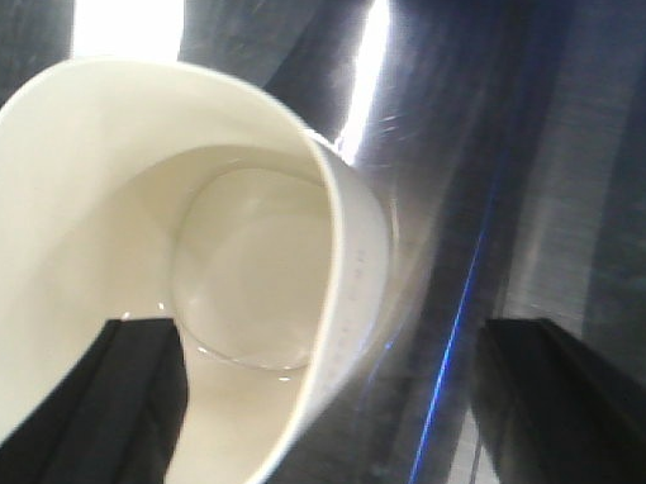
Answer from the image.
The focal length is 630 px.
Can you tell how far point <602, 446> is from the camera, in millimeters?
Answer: 82
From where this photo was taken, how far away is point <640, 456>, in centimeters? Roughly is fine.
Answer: 7
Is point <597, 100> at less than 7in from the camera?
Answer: no
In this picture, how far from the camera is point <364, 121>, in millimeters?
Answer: 285
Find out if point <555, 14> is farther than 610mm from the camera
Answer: no
